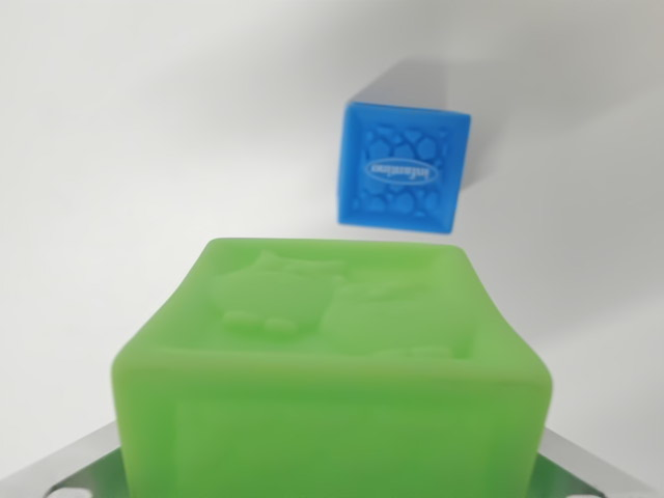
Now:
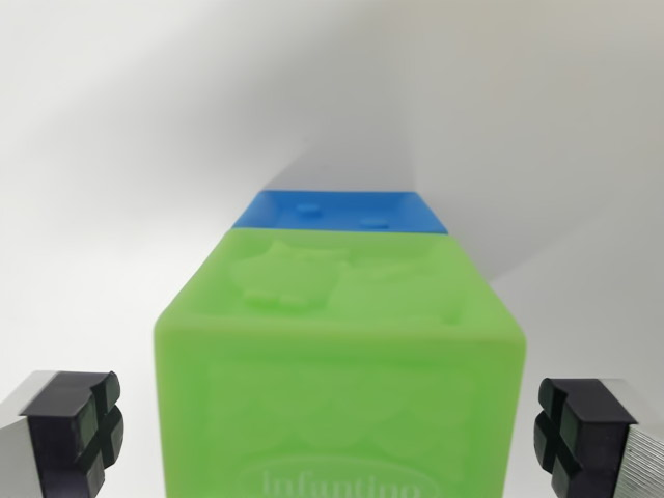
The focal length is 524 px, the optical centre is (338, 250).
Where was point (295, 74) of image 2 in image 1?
[379, 27]
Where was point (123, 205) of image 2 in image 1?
[259, 104]
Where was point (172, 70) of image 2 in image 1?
[304, 18]
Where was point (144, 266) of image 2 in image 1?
[266, 146]
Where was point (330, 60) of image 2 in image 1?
[402, 21]
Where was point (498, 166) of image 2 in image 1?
[499, 98]
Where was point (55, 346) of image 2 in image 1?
[199, 196]
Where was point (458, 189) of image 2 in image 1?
[472, 111]
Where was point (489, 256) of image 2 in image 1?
[488, 158]
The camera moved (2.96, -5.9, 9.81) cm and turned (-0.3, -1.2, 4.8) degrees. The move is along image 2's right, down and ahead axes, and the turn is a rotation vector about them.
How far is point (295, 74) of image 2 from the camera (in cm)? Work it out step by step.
In image 1: (379, 27)
Lens distortion: small
Without the rotation = (379, 27) rotated by (0.3, 1.2, -4.8) degrees = (371, 20)
Parallax in x = 371 - 295 = 76 px
Pixels from centre = 371 - 338 = 33 px
Depth = (focal length * move right - pixels from centre * move ahead) / parallax = (524 * 2.96 - 33 * 9.81) / 76 = (1551.04 - 323.73) / 76 = 1227.31 / 76 = 16.1 cm
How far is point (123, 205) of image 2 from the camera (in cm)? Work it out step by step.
In image 1: (259, 104)
Lens distortion: small
Without the rotation = (259, 104) rotated by (0.3, 1.2, -4.8) degrees = (258, 108)
Parallax in x = 258 - 123 = 135 px
Pixels from centre = 258 - 338 = -80 px
Depth = (focal length * move right - pixels from centre * move ahead) / parallax = (524 * 2.96 - (-80) * 9.81) / 135 = (1551.04 - (-784.8)) / 135 = 2335.84 / 135 = 17.3 cm
